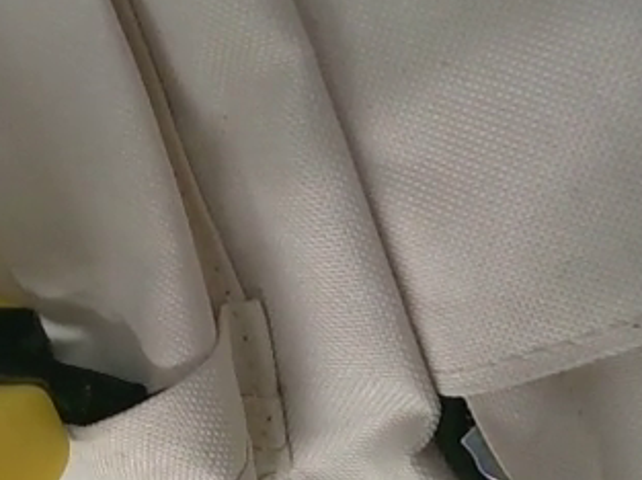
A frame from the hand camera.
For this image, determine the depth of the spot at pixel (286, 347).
approx. 14.8cm

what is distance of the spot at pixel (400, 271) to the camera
approx. 13.4cm

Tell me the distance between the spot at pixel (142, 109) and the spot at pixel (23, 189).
approx. 3.5cm

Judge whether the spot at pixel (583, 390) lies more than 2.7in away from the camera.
yes

